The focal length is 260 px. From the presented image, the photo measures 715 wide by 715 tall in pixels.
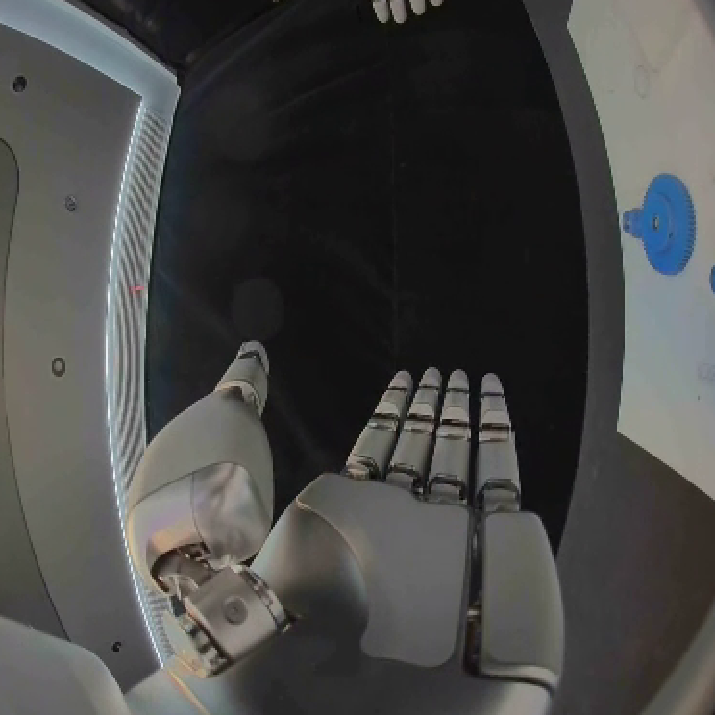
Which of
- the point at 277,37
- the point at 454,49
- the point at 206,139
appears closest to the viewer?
the point at 454,49

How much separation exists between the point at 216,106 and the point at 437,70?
89.3 cm

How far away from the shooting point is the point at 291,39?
63.7 centimetres

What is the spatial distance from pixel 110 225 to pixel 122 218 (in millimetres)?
65

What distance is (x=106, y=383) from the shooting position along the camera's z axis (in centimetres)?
91.7

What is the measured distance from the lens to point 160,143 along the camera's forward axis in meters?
0.913

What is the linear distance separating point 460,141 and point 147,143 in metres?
1.413

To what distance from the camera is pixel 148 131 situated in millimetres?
847

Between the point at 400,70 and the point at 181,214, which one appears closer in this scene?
the point at 400,70

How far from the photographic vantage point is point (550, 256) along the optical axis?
1.449 ft

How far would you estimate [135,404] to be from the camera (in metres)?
1.056

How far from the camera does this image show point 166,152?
0.951 metres

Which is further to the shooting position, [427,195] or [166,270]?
[166,270]

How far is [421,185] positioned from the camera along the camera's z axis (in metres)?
0.551

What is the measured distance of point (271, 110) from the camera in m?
0.688

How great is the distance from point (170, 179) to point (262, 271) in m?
0.785

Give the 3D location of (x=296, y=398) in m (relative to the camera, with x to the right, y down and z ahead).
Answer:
(-0.161, 0.090, 0.691)

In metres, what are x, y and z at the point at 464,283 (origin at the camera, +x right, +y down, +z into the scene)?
(0.231, -0.123, 0.533)

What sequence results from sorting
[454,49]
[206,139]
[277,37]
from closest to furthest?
[454,49], [277,37], [206,139]

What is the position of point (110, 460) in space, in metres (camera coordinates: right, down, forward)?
(-1.265, 0.471, 0.958)

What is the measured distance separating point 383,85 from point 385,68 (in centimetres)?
5.1

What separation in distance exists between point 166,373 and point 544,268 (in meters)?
1.355

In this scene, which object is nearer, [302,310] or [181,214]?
[302,310]
